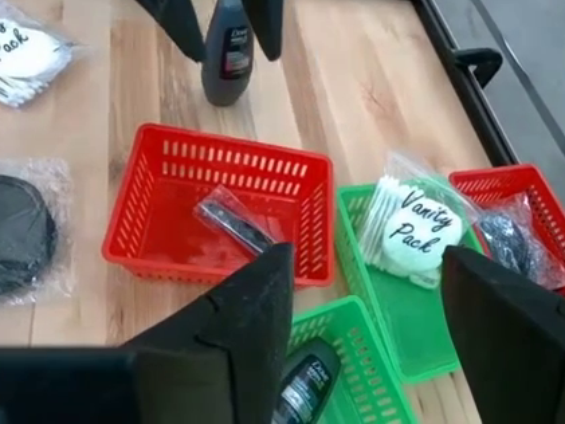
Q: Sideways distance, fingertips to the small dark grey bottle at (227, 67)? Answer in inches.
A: Left 3.9 inches
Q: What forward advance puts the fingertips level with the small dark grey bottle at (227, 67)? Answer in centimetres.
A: 30.4 centimetres
